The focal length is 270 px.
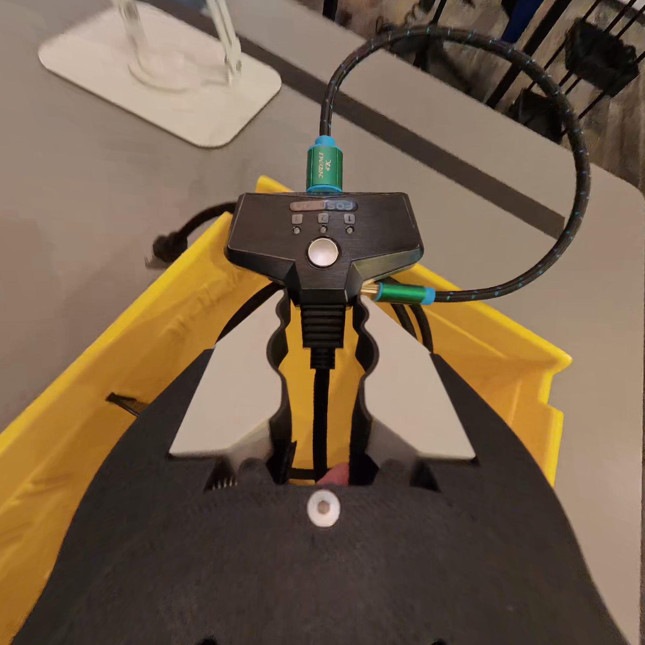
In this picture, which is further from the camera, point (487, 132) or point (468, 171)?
point (487, 132)

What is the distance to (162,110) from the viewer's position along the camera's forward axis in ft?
0.973

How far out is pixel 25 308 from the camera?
0.209m

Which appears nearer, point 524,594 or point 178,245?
point 524,594

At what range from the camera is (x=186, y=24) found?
1.158 feet

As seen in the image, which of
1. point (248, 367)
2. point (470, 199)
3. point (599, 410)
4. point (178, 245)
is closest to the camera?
point (248, 367)

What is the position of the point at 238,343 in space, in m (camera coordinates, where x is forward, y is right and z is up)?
(0.097, -0.030, -0.007)

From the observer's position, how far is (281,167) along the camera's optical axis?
304mm

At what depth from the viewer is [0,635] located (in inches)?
5.37

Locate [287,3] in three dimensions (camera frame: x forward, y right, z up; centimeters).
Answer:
(41.8, -5.4, 49.2)

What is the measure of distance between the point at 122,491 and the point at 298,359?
17.7 cm

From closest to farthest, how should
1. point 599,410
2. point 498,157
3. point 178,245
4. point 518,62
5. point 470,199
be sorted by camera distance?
point 518,62 → point 178,245 → point 599,410 → point 470,199 → point 498,157

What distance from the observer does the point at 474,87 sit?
5.560 ft

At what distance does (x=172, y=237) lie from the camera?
24.0 centimetres

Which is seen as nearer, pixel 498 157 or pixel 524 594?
pixel 524 594

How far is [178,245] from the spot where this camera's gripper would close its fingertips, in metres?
0.165

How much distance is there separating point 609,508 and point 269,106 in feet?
1.771

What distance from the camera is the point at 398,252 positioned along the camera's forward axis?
12.8 cm

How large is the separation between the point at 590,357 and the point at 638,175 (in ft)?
7.862

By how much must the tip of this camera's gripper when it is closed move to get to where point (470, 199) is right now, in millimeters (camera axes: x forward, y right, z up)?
(188, 185, 141)

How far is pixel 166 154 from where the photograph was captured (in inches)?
11.13

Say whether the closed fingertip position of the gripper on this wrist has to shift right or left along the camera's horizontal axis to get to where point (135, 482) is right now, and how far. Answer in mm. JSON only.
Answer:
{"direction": "left", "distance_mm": 40}

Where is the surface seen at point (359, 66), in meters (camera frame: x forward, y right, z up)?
(0.395, 0.054, 0.374)

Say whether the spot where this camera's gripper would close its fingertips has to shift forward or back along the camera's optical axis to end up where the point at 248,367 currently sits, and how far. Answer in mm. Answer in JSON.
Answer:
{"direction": "back", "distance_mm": 66}

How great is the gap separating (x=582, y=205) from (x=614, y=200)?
15.03 inches

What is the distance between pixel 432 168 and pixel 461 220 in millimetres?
83

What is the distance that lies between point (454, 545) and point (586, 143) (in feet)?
8.619
